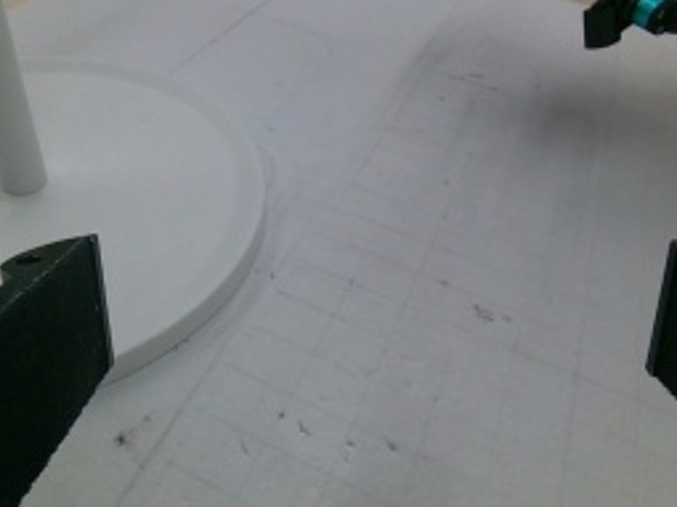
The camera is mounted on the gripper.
Q: Depth to the spot at pixel [269, 402], please. Answer in cm.
A: Its depth is about 20.0cm.
Q: Guess how far the spot at pixel [524, 359] is from the lens. Answer in cm.
A: Estimated at 22.9cm.
Q: What's the distance to the spot at pixel [301, 354] from the camera position? Answer in cm.
A: Maybe 21.6cm.
Q: Is it more than 10cm from the camera to the spot at pixel [473, 333]?
A: Yep
Q: From the camera, how far is the spot at pixel [617, 378]? Answer in cm.
A: 23.0cm from the camera.
